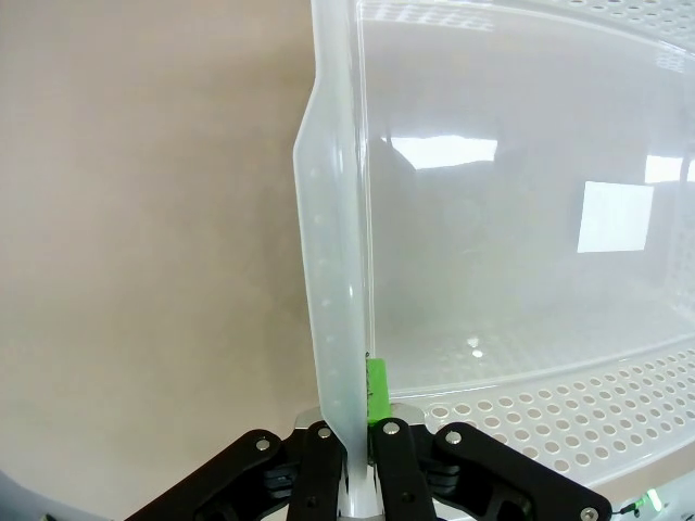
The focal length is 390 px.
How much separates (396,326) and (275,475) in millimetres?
112

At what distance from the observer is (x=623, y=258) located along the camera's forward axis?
0.604 ft

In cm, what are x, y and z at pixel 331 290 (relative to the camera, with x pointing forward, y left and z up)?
(9.1, 0.4, -0.6)

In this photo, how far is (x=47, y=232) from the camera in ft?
0.56

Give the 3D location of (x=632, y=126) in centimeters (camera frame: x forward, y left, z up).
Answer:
(15.7, -14.9, 7.3)

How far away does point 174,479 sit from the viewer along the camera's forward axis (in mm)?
244

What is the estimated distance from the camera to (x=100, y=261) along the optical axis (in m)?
0.18

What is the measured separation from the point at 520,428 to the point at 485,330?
5.4cm

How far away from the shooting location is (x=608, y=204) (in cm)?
17.3

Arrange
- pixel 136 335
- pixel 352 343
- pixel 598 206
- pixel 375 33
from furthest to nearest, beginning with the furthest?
pixel 136 335 > pixel 598 206 > pixel 375 33 > pixel 352 343

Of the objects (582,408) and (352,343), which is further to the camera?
(582,408)

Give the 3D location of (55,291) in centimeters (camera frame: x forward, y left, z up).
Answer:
(18.6, 17.0, -1.5)

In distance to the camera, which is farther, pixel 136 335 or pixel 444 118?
pixel 136 335

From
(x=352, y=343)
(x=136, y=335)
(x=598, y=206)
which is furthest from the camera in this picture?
(x=136, y=335)

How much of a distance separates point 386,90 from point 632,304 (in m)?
0.19

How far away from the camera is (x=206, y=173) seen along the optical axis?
16.3 cm

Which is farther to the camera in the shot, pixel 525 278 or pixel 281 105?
pixel 525 278

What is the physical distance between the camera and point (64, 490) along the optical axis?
26.9cm

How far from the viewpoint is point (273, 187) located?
166mm

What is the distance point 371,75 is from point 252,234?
3.43 inches

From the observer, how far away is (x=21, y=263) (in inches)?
7.03

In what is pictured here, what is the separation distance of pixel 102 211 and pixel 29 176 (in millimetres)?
55

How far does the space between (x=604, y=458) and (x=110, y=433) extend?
305mm
